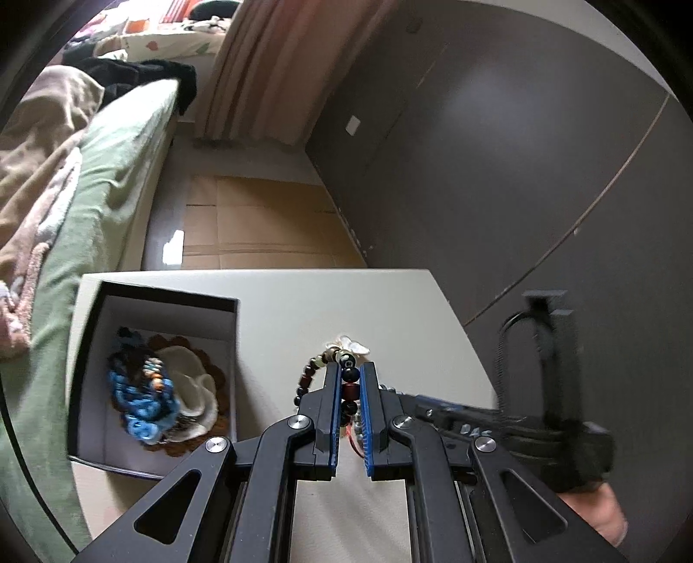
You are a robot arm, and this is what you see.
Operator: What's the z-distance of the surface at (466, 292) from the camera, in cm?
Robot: Approx. 69.6 centimeters
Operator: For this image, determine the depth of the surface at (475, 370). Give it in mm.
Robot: Approx. 304 millimeters
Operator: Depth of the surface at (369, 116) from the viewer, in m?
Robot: Approx. 0.962 meters
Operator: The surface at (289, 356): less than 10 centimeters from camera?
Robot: No
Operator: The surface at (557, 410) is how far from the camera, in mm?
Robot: Approx. 104 millimeters
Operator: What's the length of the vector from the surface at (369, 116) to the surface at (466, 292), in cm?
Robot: Approx. 86.0 centimeters
